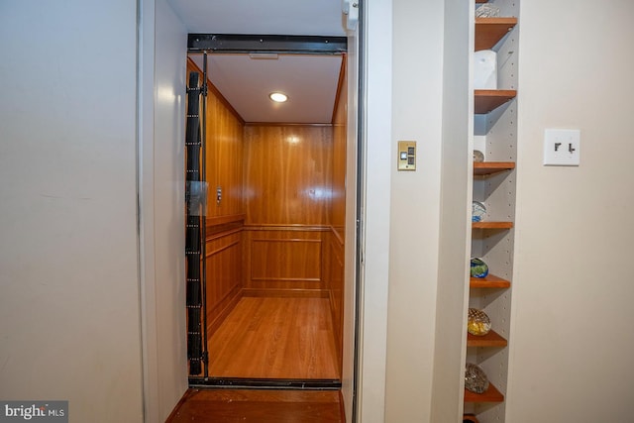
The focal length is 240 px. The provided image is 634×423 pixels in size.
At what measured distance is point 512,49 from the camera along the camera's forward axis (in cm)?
87

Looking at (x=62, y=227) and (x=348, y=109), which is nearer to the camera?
(x=62, y=227)

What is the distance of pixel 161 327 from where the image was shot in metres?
1.25

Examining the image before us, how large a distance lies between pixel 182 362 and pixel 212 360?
0.38 m

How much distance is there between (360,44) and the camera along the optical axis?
3.17ft

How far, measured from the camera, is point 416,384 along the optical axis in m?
0.99

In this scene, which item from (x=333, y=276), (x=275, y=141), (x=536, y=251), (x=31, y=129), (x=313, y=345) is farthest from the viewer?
(x=275, y=141)

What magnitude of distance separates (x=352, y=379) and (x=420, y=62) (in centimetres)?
139

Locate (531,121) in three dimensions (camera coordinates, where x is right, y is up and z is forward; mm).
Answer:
(775, 326, 855)

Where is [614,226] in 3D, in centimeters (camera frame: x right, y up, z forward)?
(110, -5, 87)

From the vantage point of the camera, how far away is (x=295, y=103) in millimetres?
2553

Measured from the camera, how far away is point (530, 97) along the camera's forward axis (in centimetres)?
85

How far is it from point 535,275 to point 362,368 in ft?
2.41

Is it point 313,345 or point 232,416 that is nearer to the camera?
point 232,416

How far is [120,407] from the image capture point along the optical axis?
0.98 m

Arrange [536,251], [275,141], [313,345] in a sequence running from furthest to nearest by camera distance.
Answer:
[275,141], [313,345], [536,251]

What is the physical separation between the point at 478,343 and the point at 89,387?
4.64 feet

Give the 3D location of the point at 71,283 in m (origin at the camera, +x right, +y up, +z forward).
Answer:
(-0.82, -0.24, 0.79)

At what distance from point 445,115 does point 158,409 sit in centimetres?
194

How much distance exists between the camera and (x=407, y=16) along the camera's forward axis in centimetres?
96

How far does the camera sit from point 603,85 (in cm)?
86

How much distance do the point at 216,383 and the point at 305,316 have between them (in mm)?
1176

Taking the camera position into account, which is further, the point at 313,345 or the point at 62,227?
the point at 313,345
